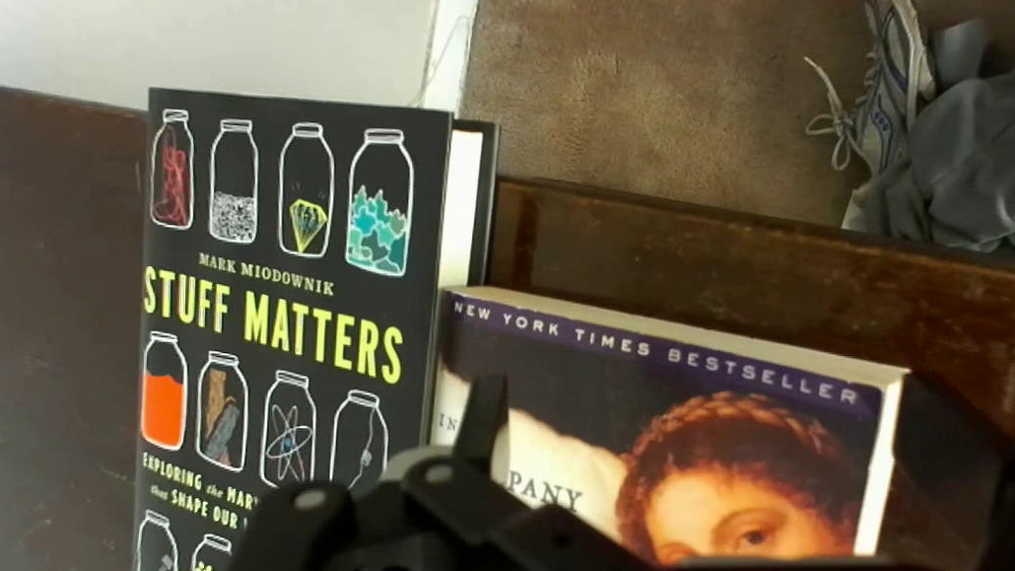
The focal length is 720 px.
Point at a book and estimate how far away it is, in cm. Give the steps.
Location: (704, 436)
Edges: (435, 398), (888, 487)
Span in pixels = √((888 - 435)² + (487 - 398)²) = 462 px
Physical span ≈ 13.2 cm
Distance from the camera = focal length · physical span / span in pixels = 720 · 13.2 / 462 = 20.6 cm
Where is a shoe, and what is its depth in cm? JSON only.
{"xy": [869, 128], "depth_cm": 86.4}
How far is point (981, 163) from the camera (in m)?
0.74
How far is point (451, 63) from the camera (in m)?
1.21
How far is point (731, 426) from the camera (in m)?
0.19
